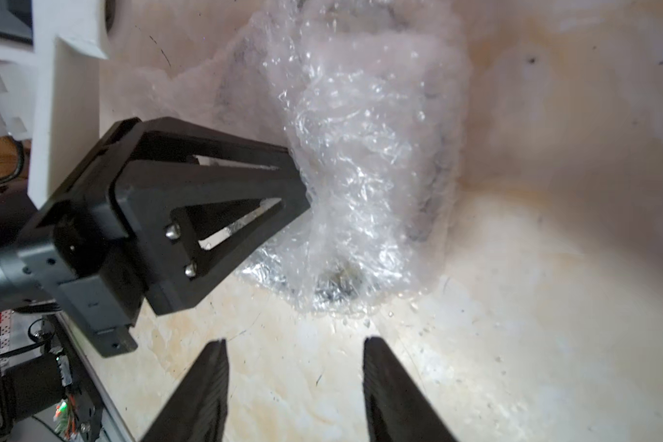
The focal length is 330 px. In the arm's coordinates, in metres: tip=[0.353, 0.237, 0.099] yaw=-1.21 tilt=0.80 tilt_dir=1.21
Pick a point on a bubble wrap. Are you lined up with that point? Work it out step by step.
Bubble wrap: pixel (341, 77)
Where the gripper would land if lowered vertically: (382, 306)
Offset right in the picture ≈ -0.002 m
Offset up in the picture ≈ 0.088 m
Picture right, in the arm's axes = (cos(yaw), sin(yaw)) = (cos(-1.21), sin(-1.21)) = (0.353, -0.936)
Picture up, in the arm's axes = (-sin(yaw), cos(yaw)) = (0.936, 0.353)
Move = offset right × picture right + offset up × picture up = -0.002 × (0.353, -0.936) + 0.088 × (0.936, 0.353) = (0.082, 0.033) m
Goal = tip + move = (0.353, 0.237) + (0.082, 0.033) = (0.435, 0.270) m
Length of the move = √(0.082² + 0.033²) = 0.088 m
Lined up (within 0.02 m)? 0.088 ≥ 0.02, so no
